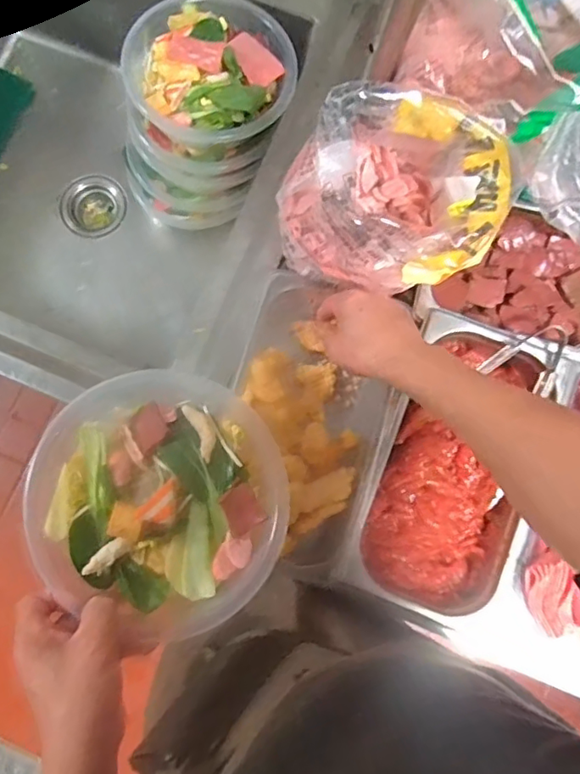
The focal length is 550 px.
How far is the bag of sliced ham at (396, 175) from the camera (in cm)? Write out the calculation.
Edge pixels: (276, 194), (515, 193)
Real span ≈ 24.0 cm
Apparent span = √((515 - 276)² + (194 - 193)²) = 239 px
Depth = focal length · real span / apparent span = 550 · 24.0 / 239 = 55.2 cm
